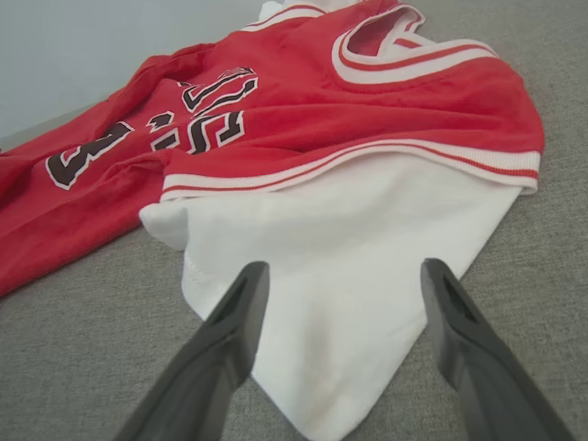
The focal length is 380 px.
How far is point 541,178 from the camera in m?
0.14

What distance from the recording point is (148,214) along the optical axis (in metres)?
0.17

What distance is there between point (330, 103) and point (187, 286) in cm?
11.6

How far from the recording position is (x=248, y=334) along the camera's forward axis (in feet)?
0.29

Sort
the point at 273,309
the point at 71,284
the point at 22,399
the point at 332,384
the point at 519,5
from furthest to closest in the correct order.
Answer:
the point at 519,5
the point at 71,284
the point at 22,399
the point at 273,309
the point at 332,384

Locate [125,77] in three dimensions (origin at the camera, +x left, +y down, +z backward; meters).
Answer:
(0.257, -0.220, -0.665)

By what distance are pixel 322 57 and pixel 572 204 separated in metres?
0.19

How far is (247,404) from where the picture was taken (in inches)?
5.13

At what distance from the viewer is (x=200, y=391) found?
0.07 m

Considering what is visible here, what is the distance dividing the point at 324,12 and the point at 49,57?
20.97 inches

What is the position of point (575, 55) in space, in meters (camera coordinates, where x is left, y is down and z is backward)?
(-0.144, -0.086, -0.183)

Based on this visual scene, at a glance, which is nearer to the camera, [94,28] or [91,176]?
[91,176]

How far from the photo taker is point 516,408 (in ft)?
0.19

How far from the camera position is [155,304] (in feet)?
0.57

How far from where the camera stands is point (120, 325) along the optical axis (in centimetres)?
17.6

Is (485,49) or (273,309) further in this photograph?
(485,49)

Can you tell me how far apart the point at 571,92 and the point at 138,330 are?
0.22 meters

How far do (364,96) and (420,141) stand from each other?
0.05 meters

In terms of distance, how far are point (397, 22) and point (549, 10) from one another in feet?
0.33

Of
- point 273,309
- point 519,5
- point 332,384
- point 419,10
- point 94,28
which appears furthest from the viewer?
point 94,28

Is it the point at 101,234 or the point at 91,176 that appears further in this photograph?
the point at 91,176

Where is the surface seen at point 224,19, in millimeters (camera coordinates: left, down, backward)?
(94, -280, -585)

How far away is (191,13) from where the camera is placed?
589mm
